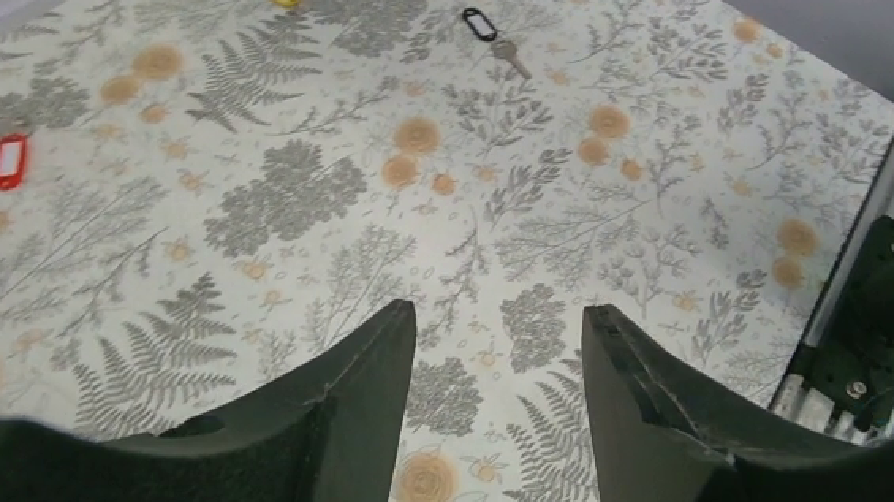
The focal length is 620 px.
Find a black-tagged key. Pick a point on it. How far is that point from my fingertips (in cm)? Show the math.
Where the fingertips would meet: pixel (494, 316), depth ≈ 14.9 cm
Black-tagged key: pixel (481, 22), depth ≈ 62.1 cm
Forward = object depth − fingertip depth = 62.1 − 14.9 = 47.2 cm
Right of the fingertips ≈ -2.5 cm
Down from the fingertips ≈ -23.7 cm
Total distance = √(forward² + right² + down²) = √(47.2² + (-2.5)² + (-23.7)²) = 52.9 cm
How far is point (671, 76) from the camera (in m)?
0.630
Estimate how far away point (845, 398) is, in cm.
48.4
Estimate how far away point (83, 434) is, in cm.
40.0
